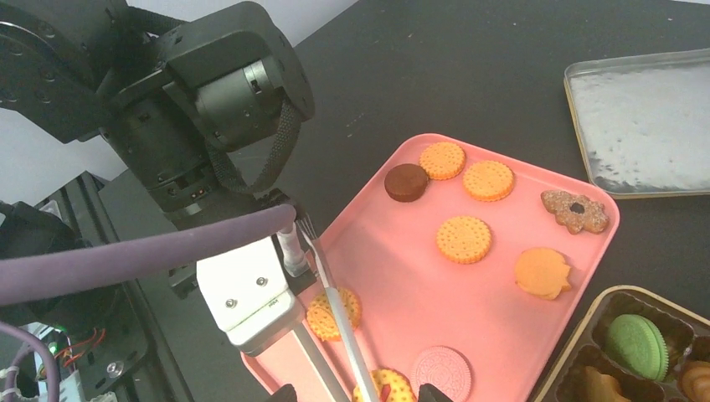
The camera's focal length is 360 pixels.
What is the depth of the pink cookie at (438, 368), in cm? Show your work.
Actual size ~ 4.1 cm
Opposite edges: (417, 360), (471, 382)
Apparent size = sqrt((471 - 417)**2 + (382 - 360)**2) = 58 px
Distance = focal length * actual size / apparent size = 360 * 4.1 / 58 = 25.4 cm
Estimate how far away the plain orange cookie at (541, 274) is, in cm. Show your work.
Actual size ~ 4.2 cm
Opposite edges: (541, 298), (543, 247)
Apparent size = sqrt((543 - 541)**2 + (298 - 247)**2) = 51 px
Distance = focal length * actual size / apparent size = 360 * 4.2 / 51 = 29.6 cm
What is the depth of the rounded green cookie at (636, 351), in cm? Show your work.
Actual size ~ 3.3 cm
Opposite edges: (629, 369), (650, 320)
Apparent size = sqrt((650 - 629)**2 + (369 - 320)**2) = 53 px
Distance = focal length * actual size / apparent size = 360 * 3.3 / 53 = 22.4 cm
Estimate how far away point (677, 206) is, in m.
0.300
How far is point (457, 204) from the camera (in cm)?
35.9
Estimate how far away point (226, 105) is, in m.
0.189
